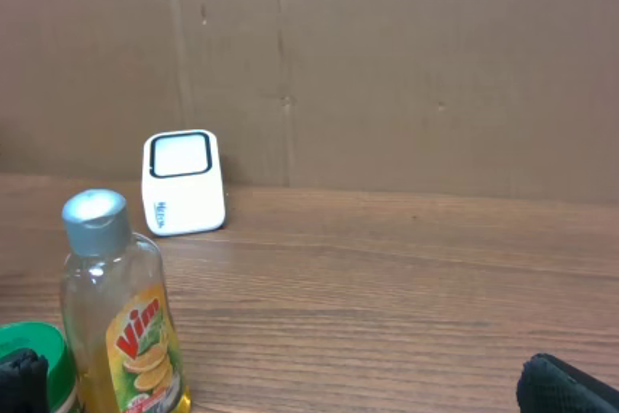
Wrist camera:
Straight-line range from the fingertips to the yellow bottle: 7.2 inches.
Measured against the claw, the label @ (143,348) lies left.
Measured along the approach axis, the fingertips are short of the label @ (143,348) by 5.2 inches.
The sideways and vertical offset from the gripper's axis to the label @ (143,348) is 3.3 inches to the left and 4.3 inches down.
